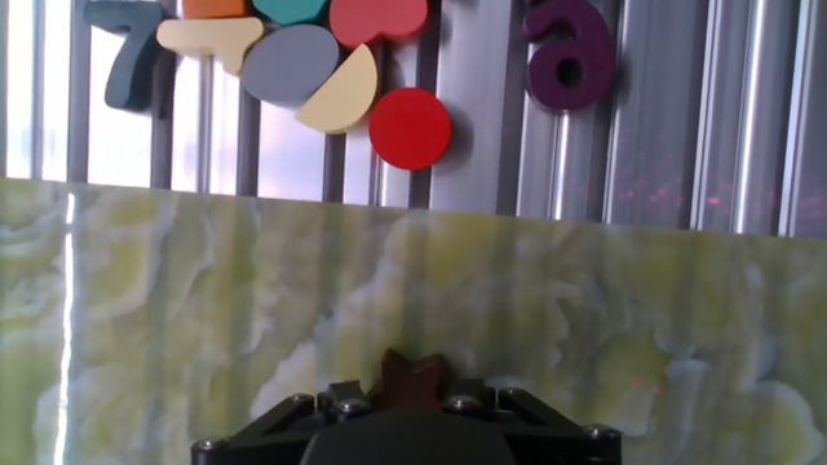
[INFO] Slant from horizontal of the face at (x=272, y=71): 2 degrees
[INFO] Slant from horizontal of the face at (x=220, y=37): 5 degrees
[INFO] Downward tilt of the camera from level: 86 degrees
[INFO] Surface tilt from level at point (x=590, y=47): 5 degrees
